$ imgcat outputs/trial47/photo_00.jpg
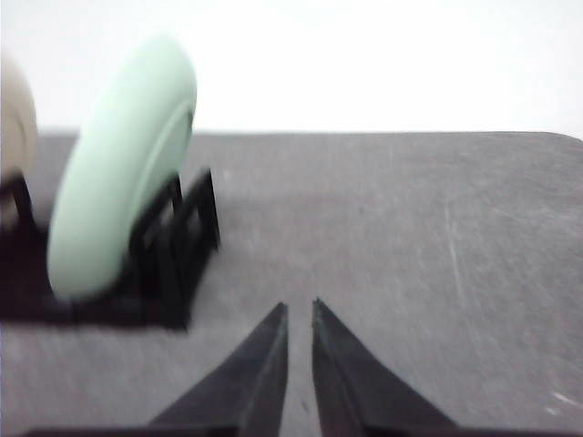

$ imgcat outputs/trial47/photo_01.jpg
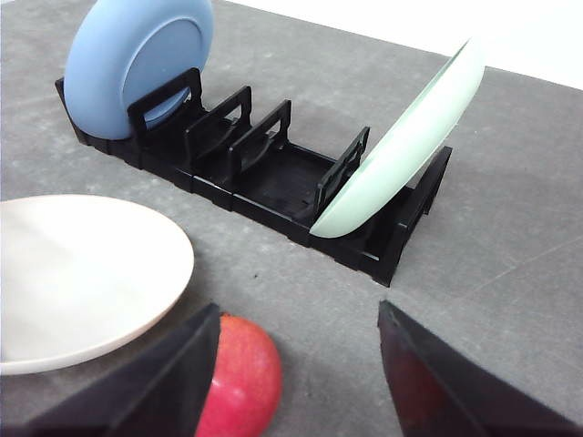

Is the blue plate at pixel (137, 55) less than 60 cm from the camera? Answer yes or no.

Yes.

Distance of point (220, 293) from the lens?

35.7 cm.

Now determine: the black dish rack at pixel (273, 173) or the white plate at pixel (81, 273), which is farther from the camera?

The black dish rack.

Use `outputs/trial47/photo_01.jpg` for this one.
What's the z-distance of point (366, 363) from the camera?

31.6 cm.

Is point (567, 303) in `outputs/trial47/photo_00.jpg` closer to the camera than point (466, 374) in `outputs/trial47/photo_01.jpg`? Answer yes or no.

No.

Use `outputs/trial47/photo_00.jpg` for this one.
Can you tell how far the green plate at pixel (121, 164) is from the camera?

22.9 cm.

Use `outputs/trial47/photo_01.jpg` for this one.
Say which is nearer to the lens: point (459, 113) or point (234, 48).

Point (459, 113).

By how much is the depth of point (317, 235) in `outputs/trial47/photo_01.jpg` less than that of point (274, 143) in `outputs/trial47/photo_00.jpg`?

33.4 cm.

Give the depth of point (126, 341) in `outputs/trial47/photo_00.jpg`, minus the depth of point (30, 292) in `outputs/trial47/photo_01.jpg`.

-5.4 cm.

